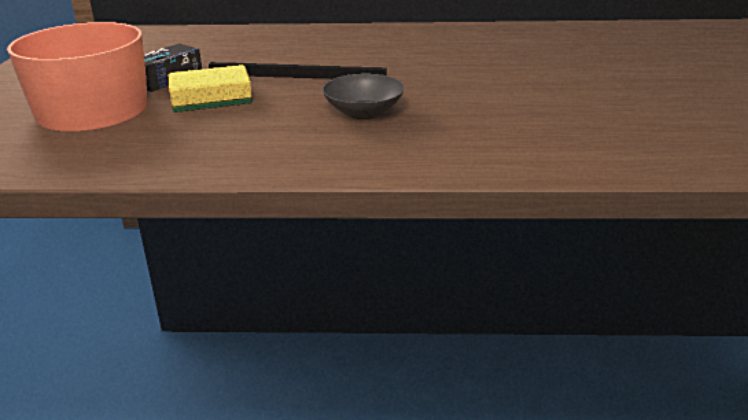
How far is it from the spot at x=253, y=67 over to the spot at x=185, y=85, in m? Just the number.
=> 0.118
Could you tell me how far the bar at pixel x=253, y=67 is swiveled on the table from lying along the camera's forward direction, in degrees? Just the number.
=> 81
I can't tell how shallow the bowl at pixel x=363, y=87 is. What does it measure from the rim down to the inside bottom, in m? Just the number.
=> 0.024
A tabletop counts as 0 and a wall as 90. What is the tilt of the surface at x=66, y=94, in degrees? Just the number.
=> 85
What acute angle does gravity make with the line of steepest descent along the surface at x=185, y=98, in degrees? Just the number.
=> 2
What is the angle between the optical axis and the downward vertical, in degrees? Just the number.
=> 59
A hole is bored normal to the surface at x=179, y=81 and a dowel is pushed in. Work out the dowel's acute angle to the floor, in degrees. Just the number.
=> 89
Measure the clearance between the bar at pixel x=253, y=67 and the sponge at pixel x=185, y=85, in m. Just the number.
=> 0.035
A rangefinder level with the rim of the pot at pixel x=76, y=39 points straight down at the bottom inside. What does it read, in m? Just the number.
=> 0.071
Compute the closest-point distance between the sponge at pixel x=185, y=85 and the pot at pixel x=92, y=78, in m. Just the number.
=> 0.024
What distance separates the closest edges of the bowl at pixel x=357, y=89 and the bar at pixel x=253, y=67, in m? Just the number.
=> 0.059
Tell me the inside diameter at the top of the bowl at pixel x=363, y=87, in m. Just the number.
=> 0.085
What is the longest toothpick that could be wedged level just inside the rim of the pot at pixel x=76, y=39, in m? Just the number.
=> 0.128
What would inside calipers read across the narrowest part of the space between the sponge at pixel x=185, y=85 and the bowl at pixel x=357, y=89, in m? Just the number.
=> 0.088
